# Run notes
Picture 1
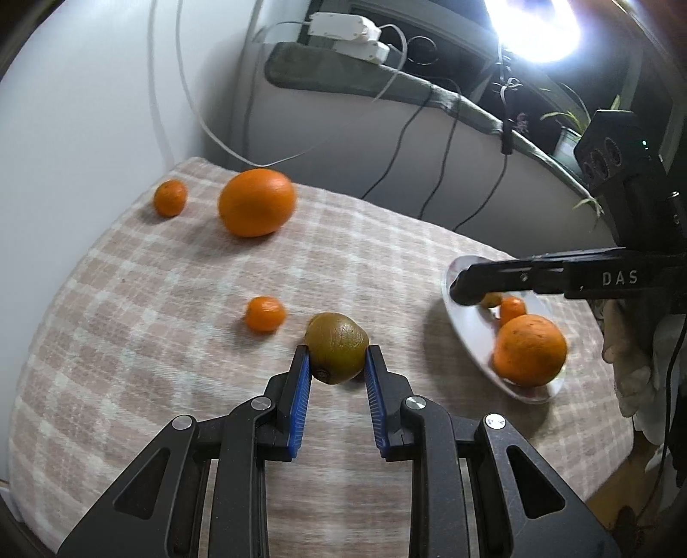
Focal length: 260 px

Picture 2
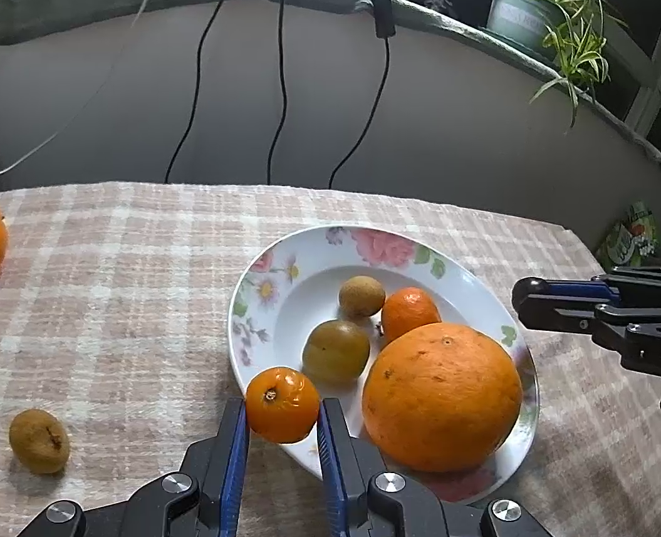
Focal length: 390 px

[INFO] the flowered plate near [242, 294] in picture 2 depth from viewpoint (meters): 0.19
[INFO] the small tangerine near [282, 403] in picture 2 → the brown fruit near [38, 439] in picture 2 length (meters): 0.11
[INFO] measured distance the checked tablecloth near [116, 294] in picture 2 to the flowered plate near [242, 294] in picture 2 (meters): 0.08
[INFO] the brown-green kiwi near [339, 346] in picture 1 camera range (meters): 0.11
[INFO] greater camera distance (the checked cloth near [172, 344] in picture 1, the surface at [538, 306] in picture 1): surface at [538, 306] in picture 1
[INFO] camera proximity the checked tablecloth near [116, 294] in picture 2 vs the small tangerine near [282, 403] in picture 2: small tangerine
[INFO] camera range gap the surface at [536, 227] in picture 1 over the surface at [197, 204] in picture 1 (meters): 0.22
